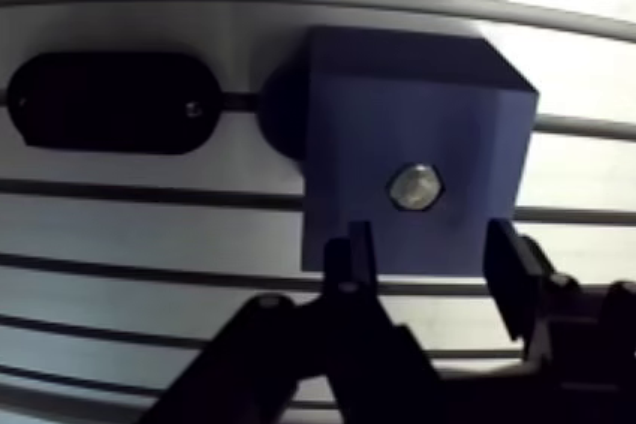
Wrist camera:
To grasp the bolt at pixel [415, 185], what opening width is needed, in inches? 0.7 inches or so.
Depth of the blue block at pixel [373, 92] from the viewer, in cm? Estimated at 17.6 centimeters.
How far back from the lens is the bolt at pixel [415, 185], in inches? Close to 7.5 inches.
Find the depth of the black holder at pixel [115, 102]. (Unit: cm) About 23.7 centimeters from the camera.
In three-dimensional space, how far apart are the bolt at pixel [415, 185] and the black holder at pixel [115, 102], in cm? 13.5 centimeters or so.
